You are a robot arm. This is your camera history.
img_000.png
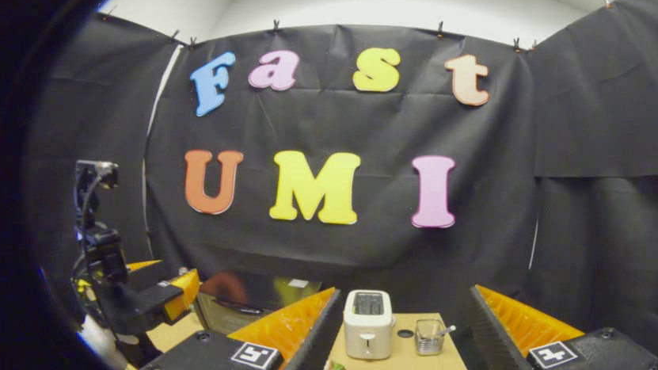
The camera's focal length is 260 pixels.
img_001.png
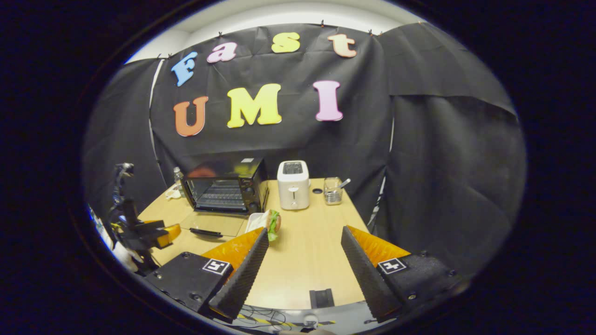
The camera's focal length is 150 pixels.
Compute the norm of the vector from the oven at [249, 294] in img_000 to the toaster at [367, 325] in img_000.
32.6 cm
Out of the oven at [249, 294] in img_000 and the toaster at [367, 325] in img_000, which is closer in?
the toaster
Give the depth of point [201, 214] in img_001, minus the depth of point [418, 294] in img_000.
-32.6 cm
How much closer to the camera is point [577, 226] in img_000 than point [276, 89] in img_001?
33.0 cm
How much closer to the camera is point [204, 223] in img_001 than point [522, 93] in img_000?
29.4 cm
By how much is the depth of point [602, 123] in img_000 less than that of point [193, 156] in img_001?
54.9 cm
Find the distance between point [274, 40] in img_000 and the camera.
106.5 cm
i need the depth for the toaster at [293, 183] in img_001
57.6 cm
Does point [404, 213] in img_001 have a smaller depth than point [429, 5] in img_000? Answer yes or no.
yes
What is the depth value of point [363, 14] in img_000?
104.6 cm
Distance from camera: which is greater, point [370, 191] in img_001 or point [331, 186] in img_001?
point [370, 191] in img_001
